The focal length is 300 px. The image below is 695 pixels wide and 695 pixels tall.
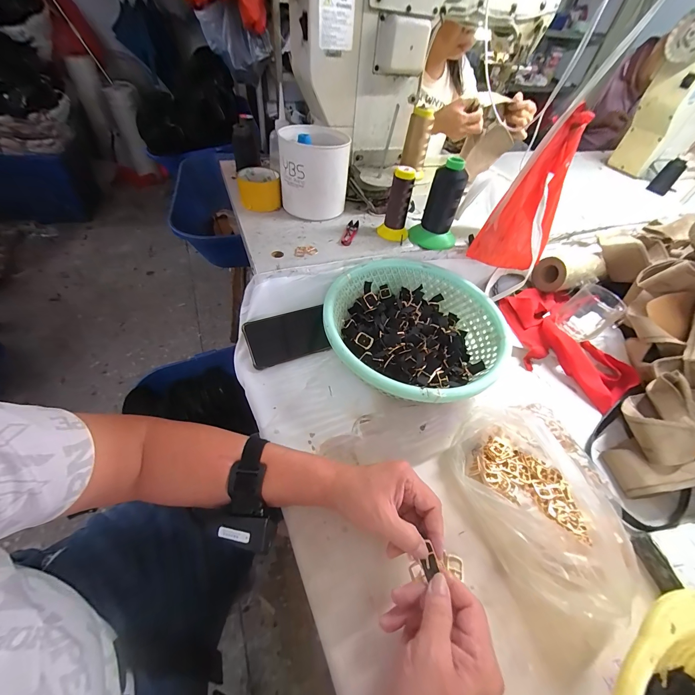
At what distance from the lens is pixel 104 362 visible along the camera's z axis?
4.959 ft

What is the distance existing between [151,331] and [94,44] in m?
1.553

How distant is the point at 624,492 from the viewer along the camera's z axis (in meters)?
0.383

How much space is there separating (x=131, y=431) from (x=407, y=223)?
0.576m

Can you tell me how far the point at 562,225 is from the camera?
0.668 meters

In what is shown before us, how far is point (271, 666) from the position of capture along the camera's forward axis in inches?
27.71

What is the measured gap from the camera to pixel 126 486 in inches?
12.11

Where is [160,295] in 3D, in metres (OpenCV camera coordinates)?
(-1.077, -0.299, 1.743)

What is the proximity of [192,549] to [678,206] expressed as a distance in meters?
1.430

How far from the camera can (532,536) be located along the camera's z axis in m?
0.327

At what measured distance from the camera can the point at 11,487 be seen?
0.220 metres

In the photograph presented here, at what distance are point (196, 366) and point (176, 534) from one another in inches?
33.43

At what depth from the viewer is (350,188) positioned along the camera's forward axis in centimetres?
69.1

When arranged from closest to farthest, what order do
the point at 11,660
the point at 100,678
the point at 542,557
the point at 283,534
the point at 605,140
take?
the point at 11,660, the point at 100,678, the point at 542,557, the point at 283,534, the point at 605,140

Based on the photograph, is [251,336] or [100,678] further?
[251,336]

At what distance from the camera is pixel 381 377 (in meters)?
0.367

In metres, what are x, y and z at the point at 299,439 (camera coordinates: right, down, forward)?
(-0.064, 0.123, 0.402)

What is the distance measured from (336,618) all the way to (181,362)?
1.116 meters

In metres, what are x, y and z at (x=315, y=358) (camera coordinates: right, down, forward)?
(-0.051, 0.018, 0.489)

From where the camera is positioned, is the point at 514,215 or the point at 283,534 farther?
the point at 283,534

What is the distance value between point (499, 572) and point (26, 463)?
1.457 ft

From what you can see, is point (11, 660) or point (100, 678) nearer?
point (11, 660)

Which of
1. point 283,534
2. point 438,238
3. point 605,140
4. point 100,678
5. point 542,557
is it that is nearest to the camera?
point 100,678
